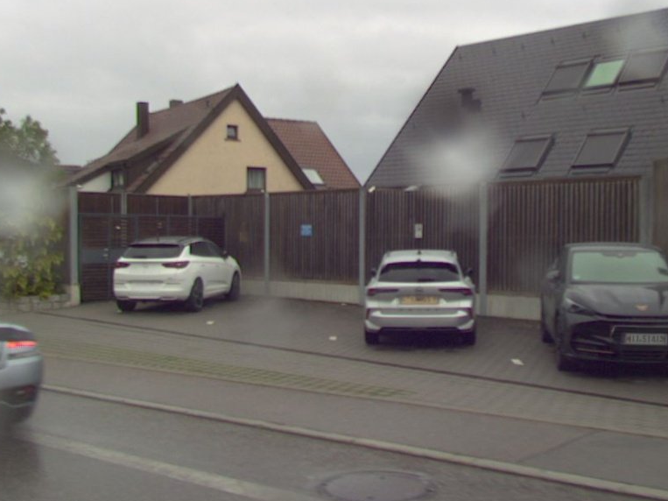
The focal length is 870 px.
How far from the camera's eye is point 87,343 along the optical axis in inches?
257

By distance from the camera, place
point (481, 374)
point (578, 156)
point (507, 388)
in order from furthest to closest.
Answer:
point (578, 156) → point (481, 374) → point (507, 388)

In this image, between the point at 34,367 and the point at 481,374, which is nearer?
the point at 34,367

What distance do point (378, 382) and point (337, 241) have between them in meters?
10.8

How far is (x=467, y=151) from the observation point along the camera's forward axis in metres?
29.7

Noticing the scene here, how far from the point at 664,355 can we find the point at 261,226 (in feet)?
46.9

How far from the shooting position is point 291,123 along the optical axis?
47333mm

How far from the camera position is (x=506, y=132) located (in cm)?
2946

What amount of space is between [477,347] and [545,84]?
61.9 feet

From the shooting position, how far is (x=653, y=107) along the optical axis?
2598 cm

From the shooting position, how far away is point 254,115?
3945 cm

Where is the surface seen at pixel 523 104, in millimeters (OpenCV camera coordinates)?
(6522, -4886, 30019)

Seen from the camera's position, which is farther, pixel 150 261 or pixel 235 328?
pixel 150 261

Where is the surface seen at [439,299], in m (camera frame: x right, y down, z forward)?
(1.57, 0.70, 12.95)

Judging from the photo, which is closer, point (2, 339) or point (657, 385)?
point (2, 339)

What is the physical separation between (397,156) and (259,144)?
9.74 metres

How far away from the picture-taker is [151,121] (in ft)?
154

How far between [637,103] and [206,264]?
1460 centimetres

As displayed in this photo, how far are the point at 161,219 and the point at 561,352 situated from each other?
15.6m

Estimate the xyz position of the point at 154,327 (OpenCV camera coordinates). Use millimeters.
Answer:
(-3490, 1454, 17111)

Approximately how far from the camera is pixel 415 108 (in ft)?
111

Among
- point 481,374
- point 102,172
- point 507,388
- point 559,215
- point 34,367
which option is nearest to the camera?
point 34,367

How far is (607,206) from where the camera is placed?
624 inches
